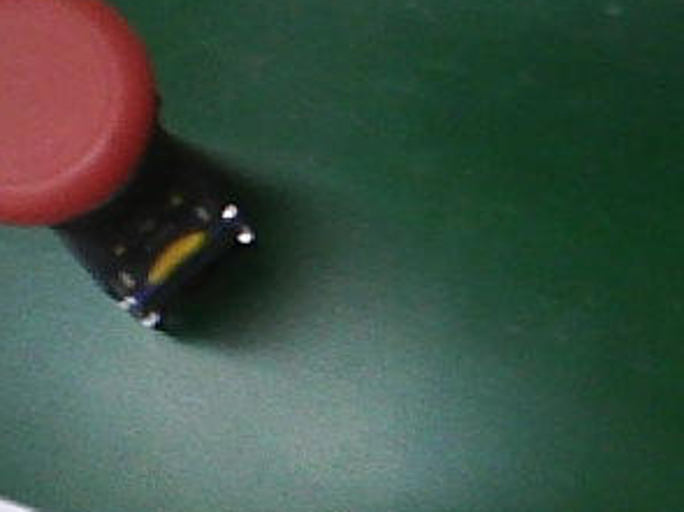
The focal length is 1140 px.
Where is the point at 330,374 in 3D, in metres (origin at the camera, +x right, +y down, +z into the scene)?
(-0.002, 0.024, 0.229)

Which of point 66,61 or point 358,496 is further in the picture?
point 358,496

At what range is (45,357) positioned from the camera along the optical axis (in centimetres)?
23.6

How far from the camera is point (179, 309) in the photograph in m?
0.233

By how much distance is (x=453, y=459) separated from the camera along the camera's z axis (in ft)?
0.731

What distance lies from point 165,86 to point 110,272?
0.060 meters

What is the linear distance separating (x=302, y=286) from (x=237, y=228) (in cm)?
2.8

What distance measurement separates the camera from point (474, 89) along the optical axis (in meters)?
0.241

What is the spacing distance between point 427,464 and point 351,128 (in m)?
0.072

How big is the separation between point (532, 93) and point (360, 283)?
0.174ft

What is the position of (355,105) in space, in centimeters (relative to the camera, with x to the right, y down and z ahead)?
(0.3, -3.2, 24.3)

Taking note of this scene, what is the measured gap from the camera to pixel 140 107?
16.2 centimetres

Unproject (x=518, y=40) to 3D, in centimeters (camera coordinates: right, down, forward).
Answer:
(3.7, -4.5, 24.3)

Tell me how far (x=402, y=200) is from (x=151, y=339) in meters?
0.059

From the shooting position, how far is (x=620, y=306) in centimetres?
22.7

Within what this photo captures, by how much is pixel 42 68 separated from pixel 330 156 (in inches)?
3.48

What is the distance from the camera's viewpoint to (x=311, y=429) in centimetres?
22.7

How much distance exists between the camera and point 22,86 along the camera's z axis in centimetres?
16.2

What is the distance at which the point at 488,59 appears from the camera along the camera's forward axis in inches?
9.56

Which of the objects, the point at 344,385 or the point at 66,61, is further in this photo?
the point at 344,385
